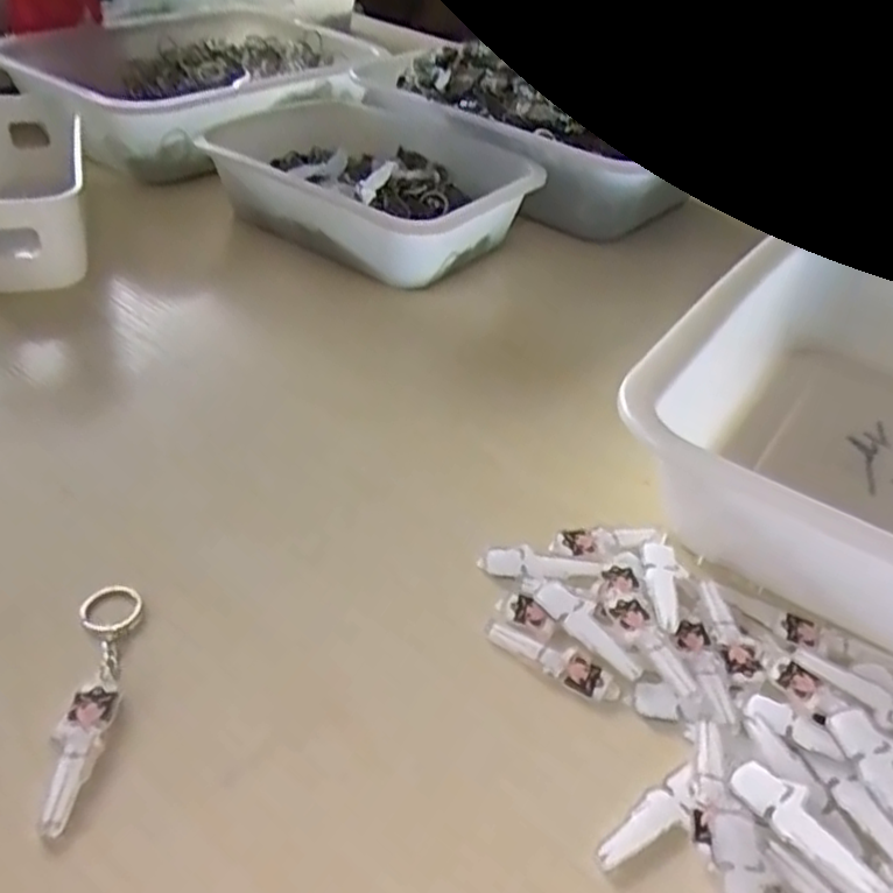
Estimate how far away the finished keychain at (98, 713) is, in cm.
31.0
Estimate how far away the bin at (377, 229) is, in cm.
68.8
